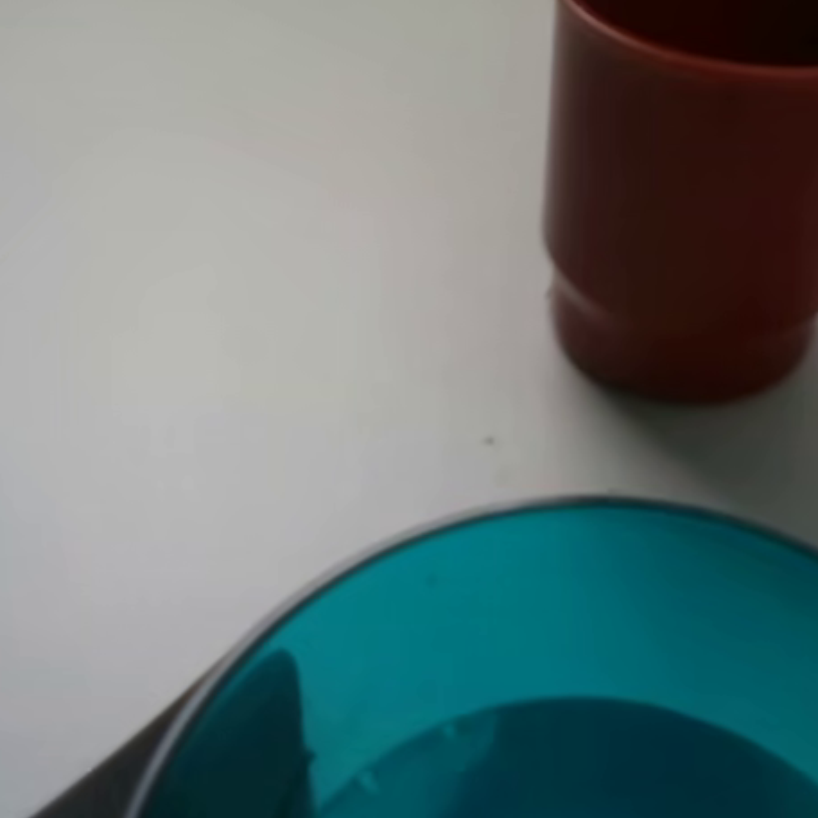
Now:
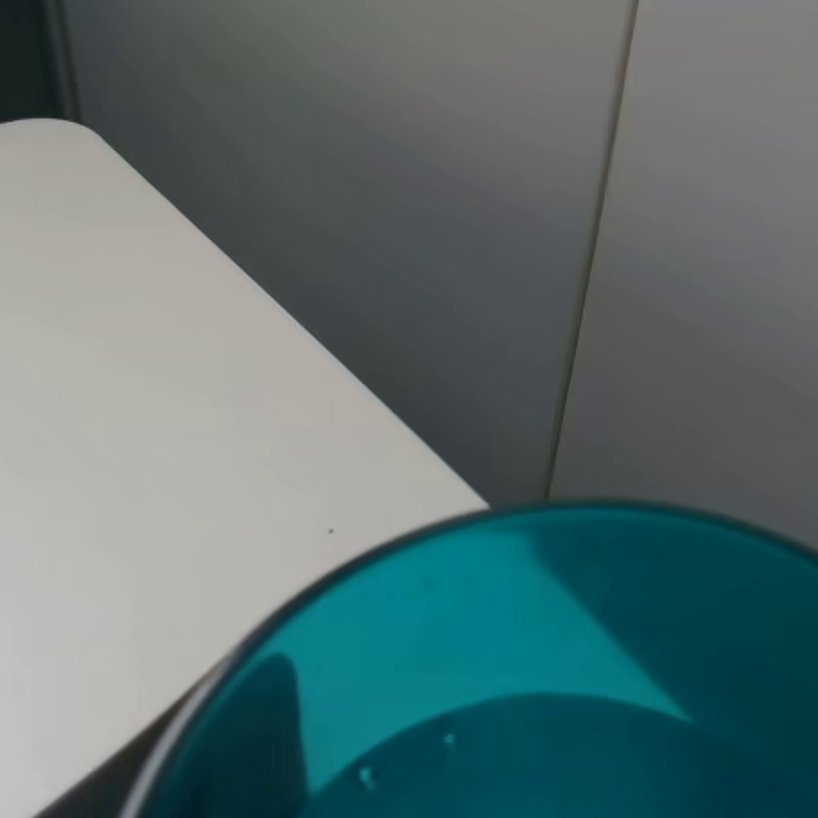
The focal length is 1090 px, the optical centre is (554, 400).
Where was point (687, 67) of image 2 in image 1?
out of view
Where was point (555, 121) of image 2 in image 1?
out of view
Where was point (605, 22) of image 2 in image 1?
out of view
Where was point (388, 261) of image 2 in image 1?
out of view
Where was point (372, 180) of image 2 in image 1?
out of view
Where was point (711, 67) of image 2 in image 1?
out of view
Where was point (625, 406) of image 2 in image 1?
out of view
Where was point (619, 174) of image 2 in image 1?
out of view
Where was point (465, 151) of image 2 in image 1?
out of view
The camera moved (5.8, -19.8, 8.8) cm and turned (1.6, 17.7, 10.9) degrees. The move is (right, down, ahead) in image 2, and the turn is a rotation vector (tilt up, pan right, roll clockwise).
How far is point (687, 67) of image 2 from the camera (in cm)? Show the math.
In image 1: out of view, so can't triangulate
Depth by eye: about 37.5 cm
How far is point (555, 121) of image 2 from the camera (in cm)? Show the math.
In image 1: out of view, so can't triangulate
Depth by eye: about 43.1 cm
